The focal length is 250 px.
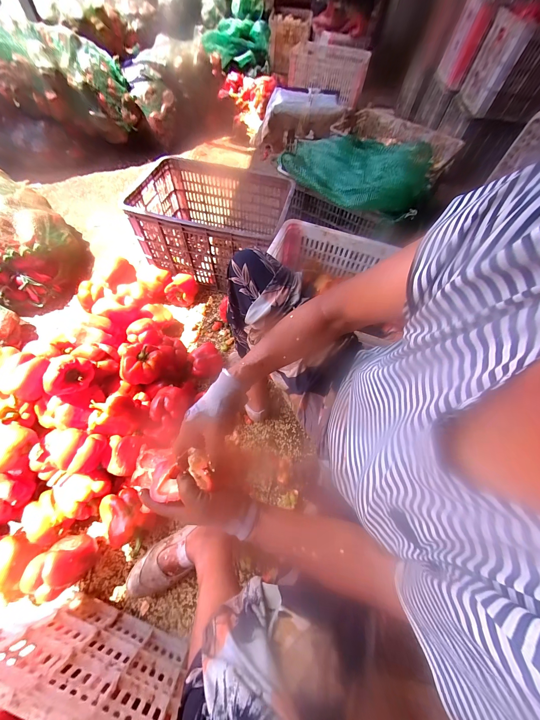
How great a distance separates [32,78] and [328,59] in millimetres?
1909

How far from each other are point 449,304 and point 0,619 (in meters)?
1.06

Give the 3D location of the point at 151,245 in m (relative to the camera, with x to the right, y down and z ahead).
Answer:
(-0.425, -0.411, 0.917)

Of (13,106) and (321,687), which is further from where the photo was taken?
(13,106)

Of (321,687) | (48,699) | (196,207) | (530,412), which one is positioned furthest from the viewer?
(196,207)

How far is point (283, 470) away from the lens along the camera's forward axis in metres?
0.70

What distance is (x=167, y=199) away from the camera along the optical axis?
1.05 m

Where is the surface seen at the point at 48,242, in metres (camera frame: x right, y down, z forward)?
(-0.807, -0.429, 0.930)

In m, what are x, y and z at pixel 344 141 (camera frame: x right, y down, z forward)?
(0.283, -0.824, 0.964)

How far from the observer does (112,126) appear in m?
1.35

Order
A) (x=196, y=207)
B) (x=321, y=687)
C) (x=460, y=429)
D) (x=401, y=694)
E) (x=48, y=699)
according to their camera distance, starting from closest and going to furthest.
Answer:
(x=460, y=429)
(x=321, y=687)
(x=48, y=699)
(x=401, y=694)
(x=196, y=207)

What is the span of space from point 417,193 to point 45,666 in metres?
1.33

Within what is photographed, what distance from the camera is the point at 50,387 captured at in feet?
1.88

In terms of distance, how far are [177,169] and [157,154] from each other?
2.825 feet

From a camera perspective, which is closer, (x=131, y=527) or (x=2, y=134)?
(x=131, y=527)

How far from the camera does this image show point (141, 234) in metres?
0.89

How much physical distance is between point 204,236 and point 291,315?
58.8 cm

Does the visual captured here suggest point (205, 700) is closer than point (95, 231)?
Yes

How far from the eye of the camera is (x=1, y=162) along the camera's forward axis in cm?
131.4

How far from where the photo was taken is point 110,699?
1.153 ft

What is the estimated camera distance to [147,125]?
4.824 feet

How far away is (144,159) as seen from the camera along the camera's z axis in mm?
1544

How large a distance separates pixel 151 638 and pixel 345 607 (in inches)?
18.00
